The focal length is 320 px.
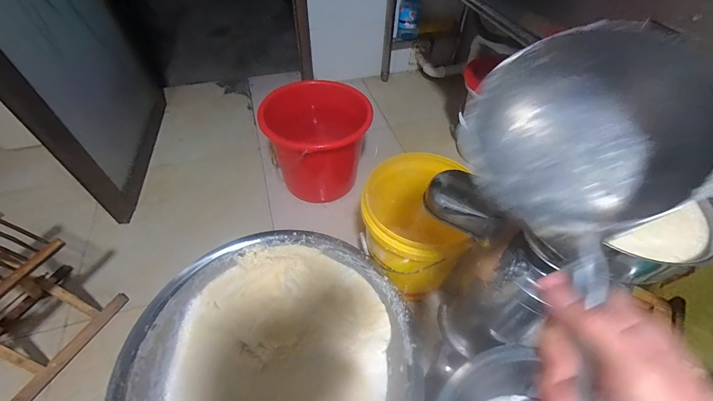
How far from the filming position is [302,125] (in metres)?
1.110

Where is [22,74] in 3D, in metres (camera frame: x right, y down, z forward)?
(-0.663, -0.249, 0.633)

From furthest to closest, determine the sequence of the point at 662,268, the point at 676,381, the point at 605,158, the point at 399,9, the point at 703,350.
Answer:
the point at 399,9
the point at 703,350
the point at 662,268
the point at 605,158
the point at 676,381

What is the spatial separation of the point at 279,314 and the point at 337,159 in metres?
0.509

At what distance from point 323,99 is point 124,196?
0.753m

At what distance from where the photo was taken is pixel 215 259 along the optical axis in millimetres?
853

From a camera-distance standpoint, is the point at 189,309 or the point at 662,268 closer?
the point at 662,268

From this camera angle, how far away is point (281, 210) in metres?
1.143

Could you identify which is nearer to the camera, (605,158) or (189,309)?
(605,158)

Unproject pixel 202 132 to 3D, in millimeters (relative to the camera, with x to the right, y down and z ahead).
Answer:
(-662, -293, 1373)

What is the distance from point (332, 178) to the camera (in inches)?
44.45

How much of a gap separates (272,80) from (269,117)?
2.262 ft

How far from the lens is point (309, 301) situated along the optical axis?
79.5 centimetres

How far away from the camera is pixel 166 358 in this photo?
767mm

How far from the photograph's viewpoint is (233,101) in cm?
152.8

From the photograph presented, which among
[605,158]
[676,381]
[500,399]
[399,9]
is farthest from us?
[399,9]

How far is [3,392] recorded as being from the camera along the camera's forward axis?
75.4 centimetres

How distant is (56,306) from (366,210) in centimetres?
95.4

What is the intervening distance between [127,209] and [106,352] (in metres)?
0.453

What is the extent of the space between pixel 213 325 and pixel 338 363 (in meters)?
0.331

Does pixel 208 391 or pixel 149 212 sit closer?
pixel 208 391

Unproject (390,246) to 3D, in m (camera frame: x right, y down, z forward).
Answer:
(0.078, 0.104, 0.725)

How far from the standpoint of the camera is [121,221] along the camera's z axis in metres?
1.059
